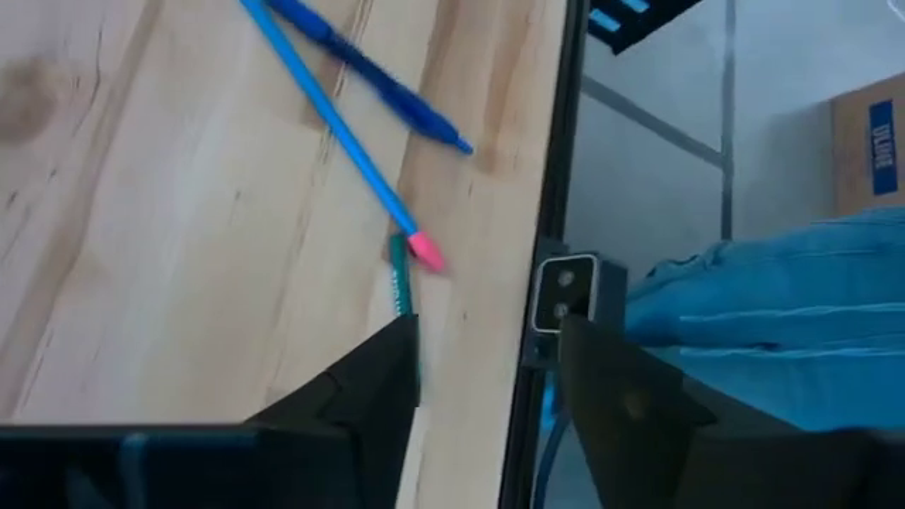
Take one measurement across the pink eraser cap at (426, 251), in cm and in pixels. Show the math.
True span ≈ 2.6 cm
Edges: (410, 235), (443, 268)
Span in the image = √((443 - 410)² + (268 - 235)²) = 47 px
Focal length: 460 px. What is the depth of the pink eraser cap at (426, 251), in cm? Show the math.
Distance = focal length · true span / span in the image = 460 · 2.6 / 47 = 25.4 cm
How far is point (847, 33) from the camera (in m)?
2.640
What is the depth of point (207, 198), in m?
0.204
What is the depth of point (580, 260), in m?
0.245
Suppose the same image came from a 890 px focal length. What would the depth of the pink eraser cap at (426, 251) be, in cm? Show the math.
Distance = focal length · true span / span in the image = 890 · 2.6 / 47 = 49.2 cm
